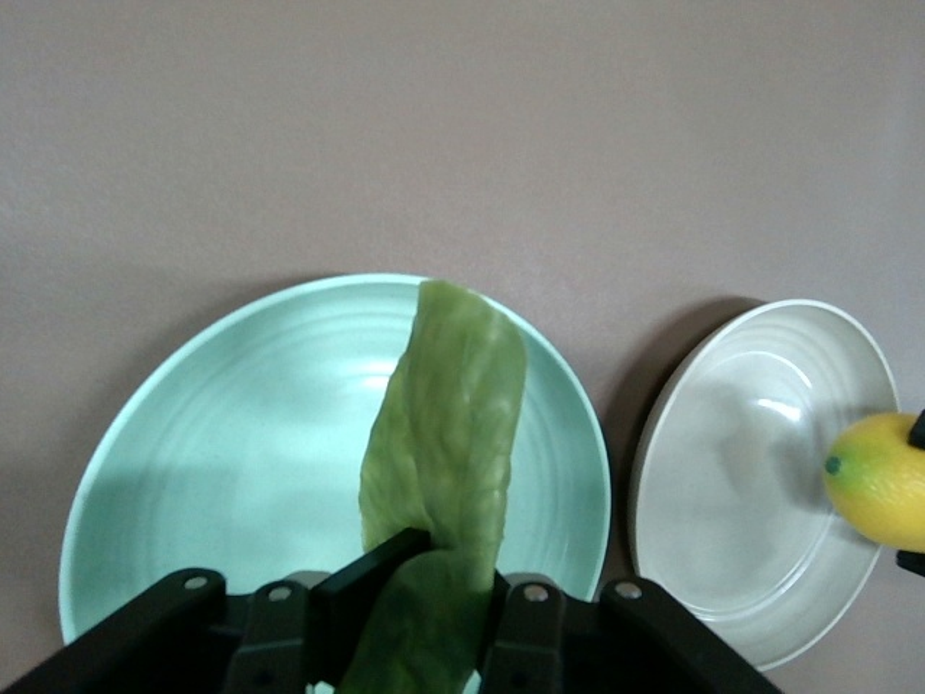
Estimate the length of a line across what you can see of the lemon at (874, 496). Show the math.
Actual size ≈ 6.4 cm
Opposite edges: (874, 415), (874, 540)
Apparent size = 540 - 415 = 125 px
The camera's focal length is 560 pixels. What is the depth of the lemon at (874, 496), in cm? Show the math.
Distance from the camera = focal length · actual size / apparent size = 560 · 6.4 / 125 = 28.7 cm
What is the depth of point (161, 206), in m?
0.192
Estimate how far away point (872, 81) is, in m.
0.335
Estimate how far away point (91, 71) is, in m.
0.180
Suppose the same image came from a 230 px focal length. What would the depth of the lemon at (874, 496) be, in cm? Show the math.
Distance from the camera = focal length · actual size / apparent size = 230 · 6.4 / 125 = 11.8 cm
